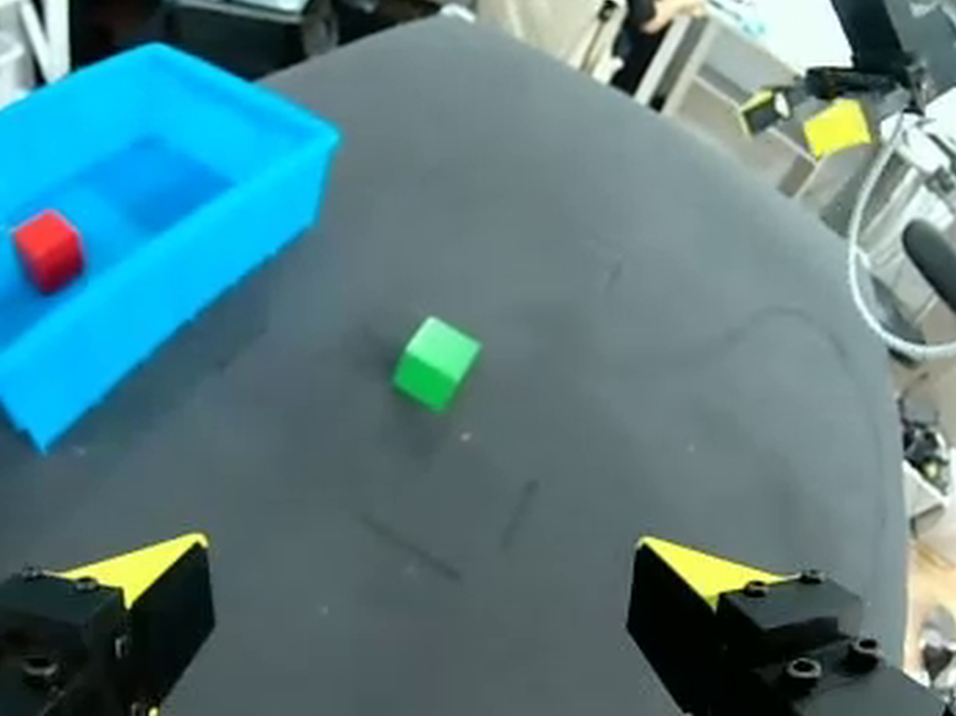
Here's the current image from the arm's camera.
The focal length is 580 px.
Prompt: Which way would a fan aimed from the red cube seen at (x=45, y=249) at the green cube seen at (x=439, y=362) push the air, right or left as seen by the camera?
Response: Right

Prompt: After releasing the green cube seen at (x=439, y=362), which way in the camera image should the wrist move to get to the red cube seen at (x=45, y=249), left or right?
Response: Left

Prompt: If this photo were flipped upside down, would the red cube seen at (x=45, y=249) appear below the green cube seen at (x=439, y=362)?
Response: Yes

